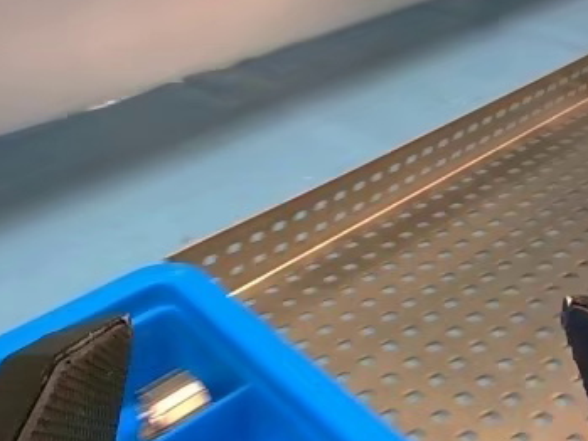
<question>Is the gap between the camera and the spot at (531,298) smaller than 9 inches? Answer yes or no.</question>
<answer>No.</answer>
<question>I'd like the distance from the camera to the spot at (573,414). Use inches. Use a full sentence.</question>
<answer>The spot at (573,414) is at a depth of 10.9 inches.</answer>
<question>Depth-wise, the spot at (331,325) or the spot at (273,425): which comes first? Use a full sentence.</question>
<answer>Comparing the spot at (331,325) with the spot at (273,425), the nearer to the camera is the spot at (273,425).</answer>
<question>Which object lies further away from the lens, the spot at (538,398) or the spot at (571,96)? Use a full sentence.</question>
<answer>Out of the spot at (538,398) and the spot at (571,96), the one further from the camera is the spot at (571,96).</answer>
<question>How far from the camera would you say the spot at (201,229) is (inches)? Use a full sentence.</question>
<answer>In this image, the depth of the spot at (201,229) is roughly 16.3 inches.</answer>
